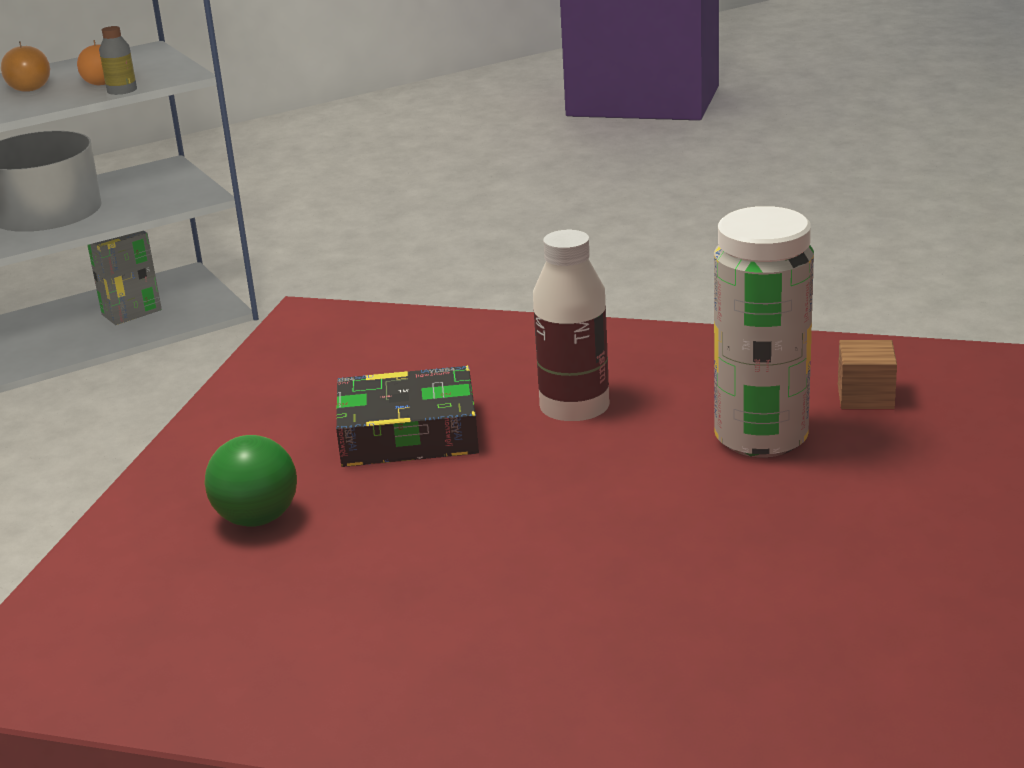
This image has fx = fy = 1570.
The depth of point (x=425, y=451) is 103.9 cm.
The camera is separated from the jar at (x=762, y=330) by 96.7 cm.
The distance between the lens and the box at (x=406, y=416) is 103.2 cm.
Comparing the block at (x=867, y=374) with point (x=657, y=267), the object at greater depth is point (x=657, y=267).
